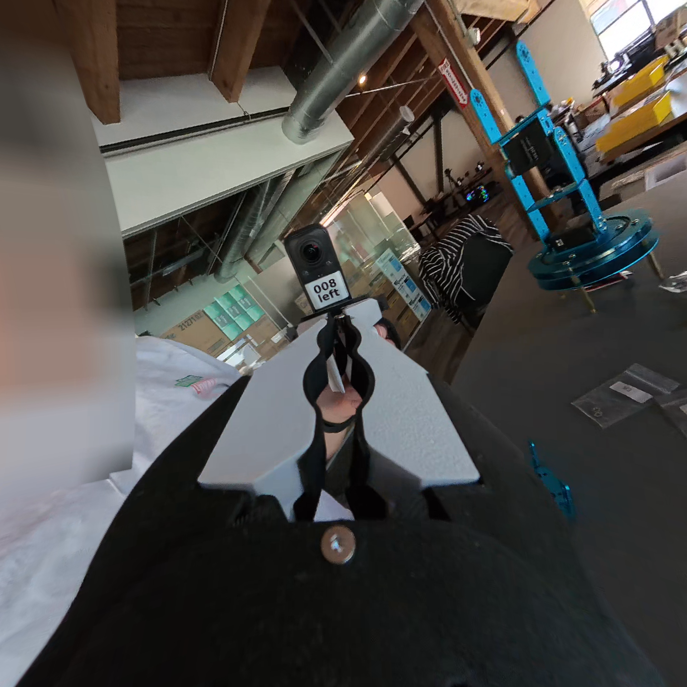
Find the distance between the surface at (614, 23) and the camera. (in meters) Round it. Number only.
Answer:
4.82
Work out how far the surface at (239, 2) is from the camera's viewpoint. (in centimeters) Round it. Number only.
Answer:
225
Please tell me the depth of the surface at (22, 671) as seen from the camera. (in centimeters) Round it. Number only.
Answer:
18
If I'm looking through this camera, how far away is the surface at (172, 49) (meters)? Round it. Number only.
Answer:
2.38
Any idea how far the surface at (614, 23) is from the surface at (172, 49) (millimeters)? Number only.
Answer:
7061
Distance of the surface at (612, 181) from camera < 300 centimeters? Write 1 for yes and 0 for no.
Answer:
1
